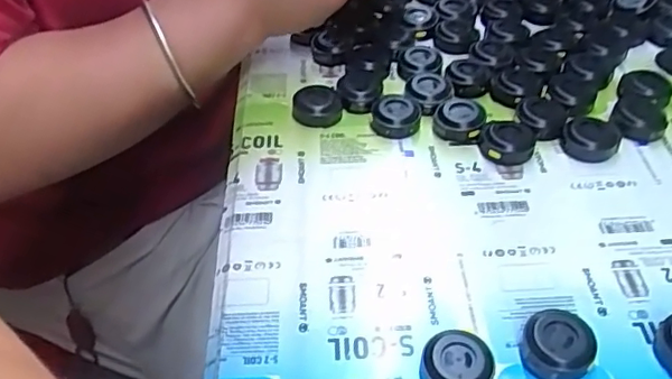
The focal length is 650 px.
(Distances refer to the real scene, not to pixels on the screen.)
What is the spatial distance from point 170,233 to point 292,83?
195 mm

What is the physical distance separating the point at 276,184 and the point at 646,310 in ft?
0.645

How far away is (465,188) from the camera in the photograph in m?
0.356

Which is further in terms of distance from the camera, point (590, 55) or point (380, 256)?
point (590, 55)

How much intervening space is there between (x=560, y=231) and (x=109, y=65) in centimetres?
27.2

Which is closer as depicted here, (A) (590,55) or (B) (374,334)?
(B) (374,334)

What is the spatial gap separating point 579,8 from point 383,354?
1.046 ft

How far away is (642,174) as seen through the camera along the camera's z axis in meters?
0.361

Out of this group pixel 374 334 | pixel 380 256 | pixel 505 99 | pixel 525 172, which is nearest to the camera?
pixel 374 334

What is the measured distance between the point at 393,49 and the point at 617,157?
0.159 meters

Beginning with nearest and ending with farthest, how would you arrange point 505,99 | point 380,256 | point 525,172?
point 380,256
point 525,172
point 505,99

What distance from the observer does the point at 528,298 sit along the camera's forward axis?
11.86 inches

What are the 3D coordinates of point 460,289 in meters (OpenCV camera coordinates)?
(0.059, 0.047, 0.306)

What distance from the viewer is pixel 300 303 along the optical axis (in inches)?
12.01

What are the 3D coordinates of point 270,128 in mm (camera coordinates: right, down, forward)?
(-40, -37, 396)

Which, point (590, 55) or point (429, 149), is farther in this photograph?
point (590, 55)

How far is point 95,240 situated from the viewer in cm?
52.0

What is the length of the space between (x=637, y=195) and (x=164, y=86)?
0.907 ft

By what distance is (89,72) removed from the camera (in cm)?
38.5

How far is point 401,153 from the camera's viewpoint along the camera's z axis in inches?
15.06

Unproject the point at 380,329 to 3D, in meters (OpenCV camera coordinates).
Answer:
(0.020, 0.063, 0.291)

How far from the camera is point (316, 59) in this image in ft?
1.462

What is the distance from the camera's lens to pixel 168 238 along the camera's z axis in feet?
1.813
